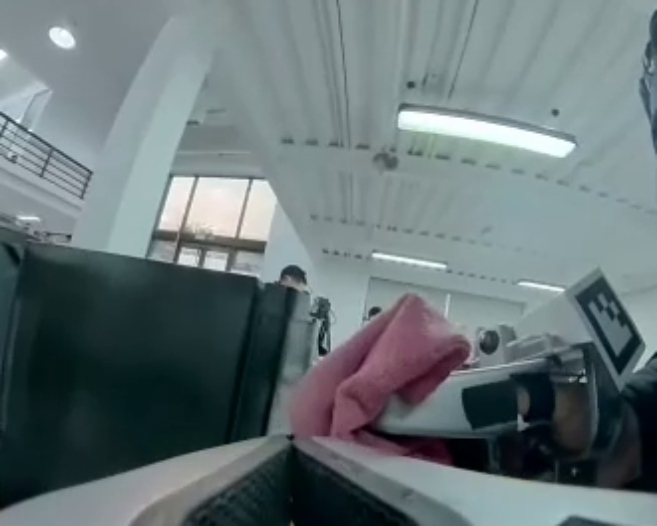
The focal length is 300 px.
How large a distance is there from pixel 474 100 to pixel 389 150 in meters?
0.96

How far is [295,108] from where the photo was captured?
2457 millimetres

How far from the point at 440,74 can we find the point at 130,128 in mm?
1914

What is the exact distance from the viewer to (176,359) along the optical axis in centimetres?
27.2

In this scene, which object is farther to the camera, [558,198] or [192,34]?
[558,198]

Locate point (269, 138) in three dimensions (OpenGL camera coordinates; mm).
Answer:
(-519, 1159, -2658)

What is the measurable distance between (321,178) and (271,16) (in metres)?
2.06

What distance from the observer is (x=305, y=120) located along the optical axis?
259.9 centimetres

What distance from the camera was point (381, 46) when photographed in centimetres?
174.4

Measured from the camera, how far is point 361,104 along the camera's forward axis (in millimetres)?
2302

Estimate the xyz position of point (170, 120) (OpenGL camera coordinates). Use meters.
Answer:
(-0.719, 0.686, -1.231)

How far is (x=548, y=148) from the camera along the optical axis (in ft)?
5.89

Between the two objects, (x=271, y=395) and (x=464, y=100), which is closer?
(x=271, y=395)

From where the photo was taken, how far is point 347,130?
2.65 m

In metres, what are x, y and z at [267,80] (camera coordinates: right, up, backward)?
(-0.439, 1.441, -2.160)

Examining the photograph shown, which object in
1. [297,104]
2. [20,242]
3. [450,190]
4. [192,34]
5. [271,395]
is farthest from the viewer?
[450,190]

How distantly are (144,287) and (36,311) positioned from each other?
187 millimetres

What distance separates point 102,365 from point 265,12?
212.1 cm

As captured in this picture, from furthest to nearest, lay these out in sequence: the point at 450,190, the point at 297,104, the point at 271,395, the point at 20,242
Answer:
the point at 450,190, the point at 297,104, the point at 20,242, the point at 271,395

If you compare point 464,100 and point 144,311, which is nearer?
point 144,311

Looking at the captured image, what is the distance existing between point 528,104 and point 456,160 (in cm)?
92.3

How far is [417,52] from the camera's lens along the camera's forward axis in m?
1.74

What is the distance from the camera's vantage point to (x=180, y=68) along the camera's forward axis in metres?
1.22
